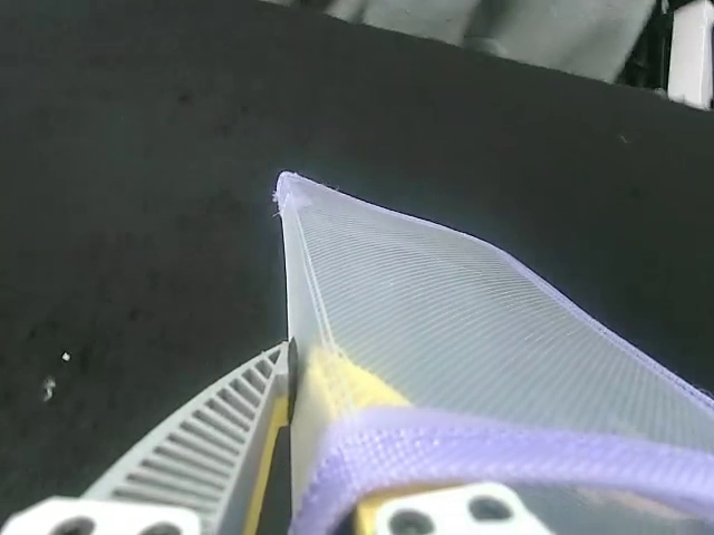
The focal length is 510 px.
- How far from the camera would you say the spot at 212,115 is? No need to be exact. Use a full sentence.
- The spot at 212,115 is at a depth of 30 centimetres.
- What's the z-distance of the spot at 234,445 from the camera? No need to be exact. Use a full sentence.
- The camera's distance to the spot at 234,445 comes out to 9 centimetres.
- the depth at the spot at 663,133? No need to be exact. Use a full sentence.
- The spot at 663,133 appears at a camera distance of 32 centimetres.
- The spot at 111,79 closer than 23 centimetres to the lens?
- No.
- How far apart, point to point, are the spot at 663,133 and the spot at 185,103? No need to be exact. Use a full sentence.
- A straight line from the spot at 663,133 to the spot at 185,103 would be 29 centimetres long.
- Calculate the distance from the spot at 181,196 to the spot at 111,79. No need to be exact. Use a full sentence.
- The estimated distance from the spot at 111,79 to the spot at 181,196 is 9 centimetres.
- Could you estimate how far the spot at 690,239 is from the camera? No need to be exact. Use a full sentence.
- From the lens, the spot at 690,239 is about 31 centimetres away.
